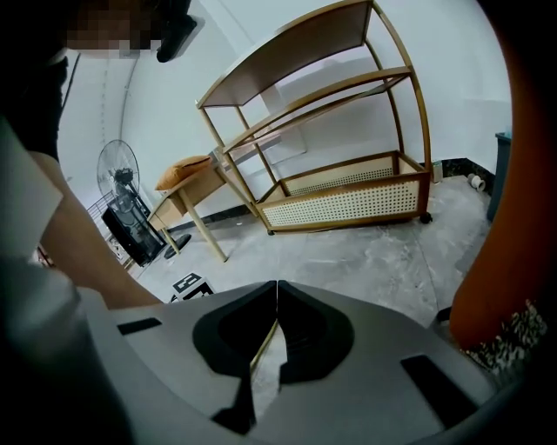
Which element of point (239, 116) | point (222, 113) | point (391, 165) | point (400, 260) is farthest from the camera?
point (222, 113)

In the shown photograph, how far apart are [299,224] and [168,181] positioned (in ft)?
2.07

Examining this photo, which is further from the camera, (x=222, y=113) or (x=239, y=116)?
(x=222, y=113)

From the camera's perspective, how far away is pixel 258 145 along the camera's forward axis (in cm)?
65.7

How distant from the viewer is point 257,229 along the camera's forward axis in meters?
0.82

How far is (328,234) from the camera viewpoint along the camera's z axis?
1.689 feet

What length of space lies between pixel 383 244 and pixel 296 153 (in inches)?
22.73

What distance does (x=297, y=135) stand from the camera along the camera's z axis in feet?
1.95

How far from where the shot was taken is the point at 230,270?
0.59m

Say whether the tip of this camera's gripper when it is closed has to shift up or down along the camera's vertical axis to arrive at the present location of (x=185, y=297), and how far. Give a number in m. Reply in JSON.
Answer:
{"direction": "down", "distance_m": 0.080}

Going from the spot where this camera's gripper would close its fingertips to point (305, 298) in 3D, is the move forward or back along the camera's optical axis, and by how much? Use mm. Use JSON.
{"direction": "back", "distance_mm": 29}

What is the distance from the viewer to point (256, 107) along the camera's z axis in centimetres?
69.4

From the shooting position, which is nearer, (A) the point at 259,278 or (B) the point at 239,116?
(A) the point at 259,278

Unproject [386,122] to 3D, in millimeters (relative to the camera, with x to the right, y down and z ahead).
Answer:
(466, -427, 402)

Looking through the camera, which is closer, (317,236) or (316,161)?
(317,236)

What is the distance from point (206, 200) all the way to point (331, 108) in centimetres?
126.2

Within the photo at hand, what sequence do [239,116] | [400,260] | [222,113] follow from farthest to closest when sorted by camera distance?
[222,113]
[239,116]
[400,260]

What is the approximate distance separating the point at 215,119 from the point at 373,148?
1.09 meters

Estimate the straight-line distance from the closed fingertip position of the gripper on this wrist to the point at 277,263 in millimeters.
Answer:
421

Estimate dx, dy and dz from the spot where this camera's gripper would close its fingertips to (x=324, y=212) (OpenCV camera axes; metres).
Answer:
(0.166, -0.079, 0.355)

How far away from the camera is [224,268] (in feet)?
2.05

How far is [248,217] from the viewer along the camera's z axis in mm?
1036

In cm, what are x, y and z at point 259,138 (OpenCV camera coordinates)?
(-10.4, -41.5, 60.9)

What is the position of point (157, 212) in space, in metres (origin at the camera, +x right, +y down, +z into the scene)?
(-0.759, -0.044, 0.641)

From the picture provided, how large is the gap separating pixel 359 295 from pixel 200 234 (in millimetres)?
1444

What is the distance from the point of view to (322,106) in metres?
0.45

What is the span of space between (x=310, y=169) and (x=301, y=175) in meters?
0.06
